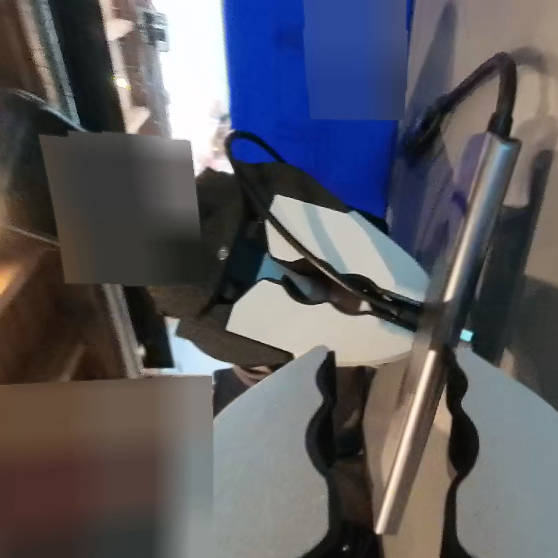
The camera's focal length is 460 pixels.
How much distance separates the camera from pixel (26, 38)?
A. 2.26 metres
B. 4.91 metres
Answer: B. 4.91 metres
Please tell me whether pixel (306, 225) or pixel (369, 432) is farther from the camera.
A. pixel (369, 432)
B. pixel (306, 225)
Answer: A. pixel (369, 432)
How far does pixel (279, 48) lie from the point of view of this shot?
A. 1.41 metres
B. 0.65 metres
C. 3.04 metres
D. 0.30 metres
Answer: D. 0.30 metres
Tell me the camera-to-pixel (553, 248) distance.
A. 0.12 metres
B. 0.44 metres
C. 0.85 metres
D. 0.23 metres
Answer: A. 0.12 metres
